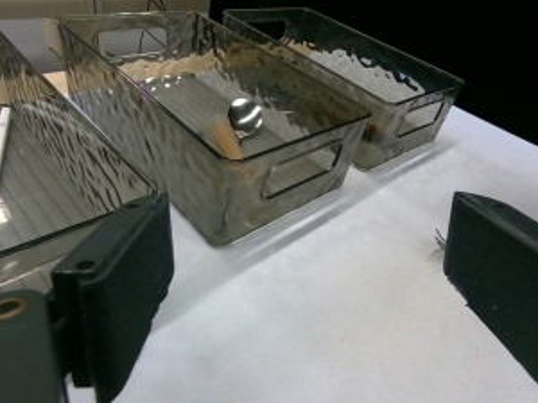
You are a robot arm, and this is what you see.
Q: The spoon @ (244, 113) — how wide is it in reality? Give it in centimetres. Return JSON.
A: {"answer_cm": 3}
